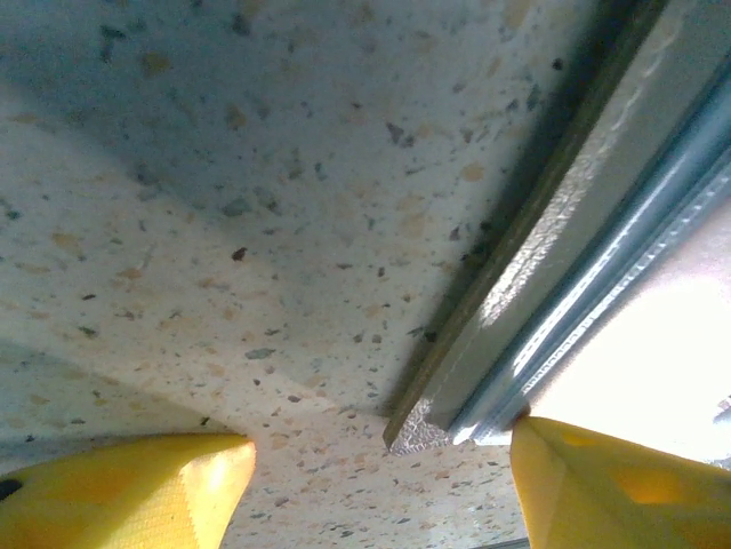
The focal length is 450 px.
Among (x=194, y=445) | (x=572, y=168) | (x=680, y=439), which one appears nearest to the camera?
(x=572, y=168)

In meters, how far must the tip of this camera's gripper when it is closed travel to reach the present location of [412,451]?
0.011

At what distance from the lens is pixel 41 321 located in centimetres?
6.0

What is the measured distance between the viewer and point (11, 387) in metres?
0.066

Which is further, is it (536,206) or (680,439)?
(680,439)

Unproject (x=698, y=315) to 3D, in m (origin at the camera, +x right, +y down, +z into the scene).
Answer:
(0.060, 0.007, 0.079)

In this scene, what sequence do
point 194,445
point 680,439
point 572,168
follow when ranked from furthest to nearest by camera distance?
point 680,439
point 194,445
point 572,168

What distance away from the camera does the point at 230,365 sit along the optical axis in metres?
0.073

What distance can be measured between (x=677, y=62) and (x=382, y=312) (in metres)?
0.050

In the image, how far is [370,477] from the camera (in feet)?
0.350

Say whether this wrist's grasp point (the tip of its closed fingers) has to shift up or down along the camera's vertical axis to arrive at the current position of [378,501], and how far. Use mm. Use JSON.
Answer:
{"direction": "down", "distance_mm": 26}

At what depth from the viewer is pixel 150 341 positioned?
6.6 centimetres

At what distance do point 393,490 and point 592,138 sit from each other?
0.095 m

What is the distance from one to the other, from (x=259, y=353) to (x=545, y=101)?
55mm

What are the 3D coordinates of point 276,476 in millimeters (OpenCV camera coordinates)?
(-20, 45, 98)

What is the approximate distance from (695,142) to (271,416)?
0.259 feet

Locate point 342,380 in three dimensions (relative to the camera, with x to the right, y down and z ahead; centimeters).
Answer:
(-0.4, 1.9, 8.1)

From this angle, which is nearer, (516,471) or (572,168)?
(572,168)

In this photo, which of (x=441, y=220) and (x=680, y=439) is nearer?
(x=441, y=220)

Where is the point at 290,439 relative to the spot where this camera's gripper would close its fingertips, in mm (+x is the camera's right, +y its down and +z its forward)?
(-16, -1, -4)

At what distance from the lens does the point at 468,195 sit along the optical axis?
0.061 metres

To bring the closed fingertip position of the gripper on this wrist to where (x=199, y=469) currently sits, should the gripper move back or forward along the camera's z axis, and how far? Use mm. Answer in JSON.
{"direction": "back", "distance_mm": 17}

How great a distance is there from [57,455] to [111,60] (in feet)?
0.232

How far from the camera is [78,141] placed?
0.152ft

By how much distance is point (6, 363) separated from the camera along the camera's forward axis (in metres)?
0.063

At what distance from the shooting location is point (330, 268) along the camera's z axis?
0.064m

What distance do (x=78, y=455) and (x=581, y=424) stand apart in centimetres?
10.0
